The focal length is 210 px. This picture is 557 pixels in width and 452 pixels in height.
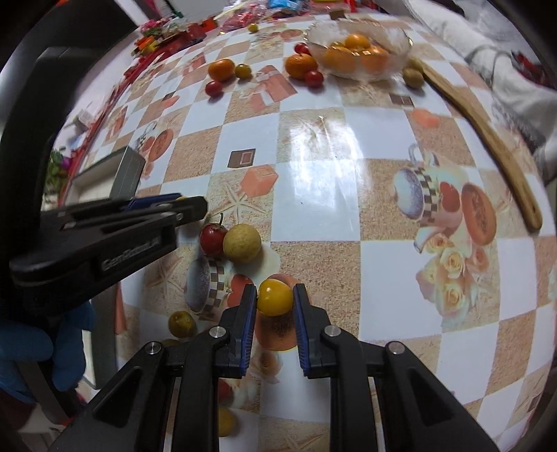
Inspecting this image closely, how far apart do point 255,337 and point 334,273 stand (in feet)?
0.229

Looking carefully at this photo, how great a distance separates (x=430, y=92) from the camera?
150mm

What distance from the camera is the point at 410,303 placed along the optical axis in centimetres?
11.5

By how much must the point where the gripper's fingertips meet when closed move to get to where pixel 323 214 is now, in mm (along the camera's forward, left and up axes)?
(19, -34, 53)

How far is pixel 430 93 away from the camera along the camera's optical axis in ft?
0.491

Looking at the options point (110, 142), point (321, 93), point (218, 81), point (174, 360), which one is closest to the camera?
point (174, 360)

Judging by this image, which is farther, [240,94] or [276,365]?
[240,94]

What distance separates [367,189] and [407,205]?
0.033 metres

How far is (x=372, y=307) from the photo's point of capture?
12.2 cm

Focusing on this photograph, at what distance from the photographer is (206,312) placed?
15.2cm

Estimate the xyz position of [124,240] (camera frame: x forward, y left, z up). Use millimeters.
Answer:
(68, 57, -1)

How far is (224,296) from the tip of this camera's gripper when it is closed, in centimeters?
4.4

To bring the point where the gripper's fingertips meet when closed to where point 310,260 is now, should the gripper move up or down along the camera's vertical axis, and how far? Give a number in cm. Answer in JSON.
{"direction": "up", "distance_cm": 2.1}

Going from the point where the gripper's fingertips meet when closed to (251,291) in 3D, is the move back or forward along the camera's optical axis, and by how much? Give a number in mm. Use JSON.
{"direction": "back", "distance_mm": 18}

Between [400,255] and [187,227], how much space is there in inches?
6.70

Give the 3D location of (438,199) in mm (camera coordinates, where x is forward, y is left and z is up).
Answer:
(125, -125, 29)

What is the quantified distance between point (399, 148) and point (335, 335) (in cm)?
15.5

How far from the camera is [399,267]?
0.123m

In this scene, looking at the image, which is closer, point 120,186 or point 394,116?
point 394,116

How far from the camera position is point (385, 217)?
0.440ft

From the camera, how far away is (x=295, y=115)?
0.181 meters

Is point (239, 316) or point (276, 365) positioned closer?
point (239, 316)

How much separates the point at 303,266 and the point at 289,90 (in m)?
0.189

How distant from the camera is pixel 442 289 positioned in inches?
4.30

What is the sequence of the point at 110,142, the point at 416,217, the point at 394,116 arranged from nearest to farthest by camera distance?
the point at 416,217
the point at 394,116
the point at 110,142

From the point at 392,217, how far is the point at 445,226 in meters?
0.045

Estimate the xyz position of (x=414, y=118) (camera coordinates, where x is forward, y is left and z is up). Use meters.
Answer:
(0.148, -0.134, 0.114)
